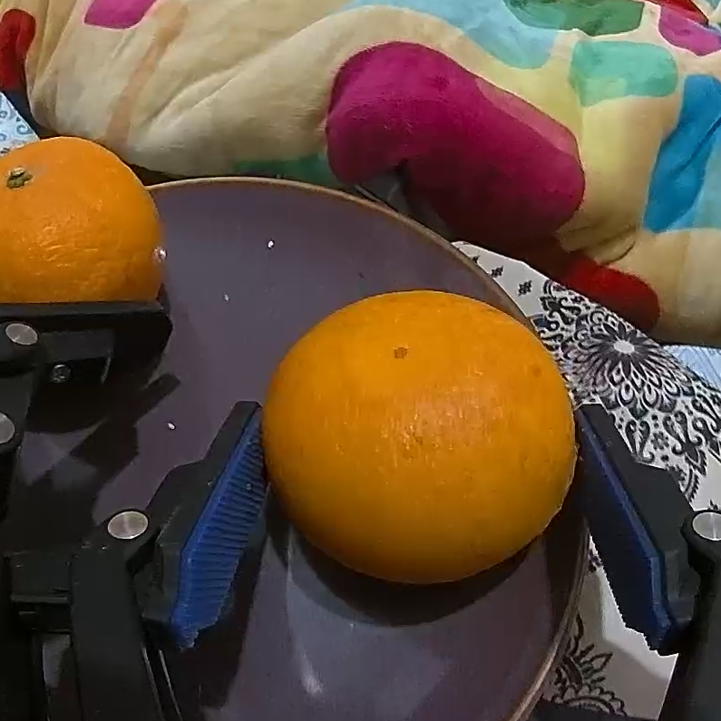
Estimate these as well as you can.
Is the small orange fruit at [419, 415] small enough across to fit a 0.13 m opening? Yes
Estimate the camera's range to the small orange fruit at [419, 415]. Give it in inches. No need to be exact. The small orange fruit at [419, 415] sits about 4 in away.
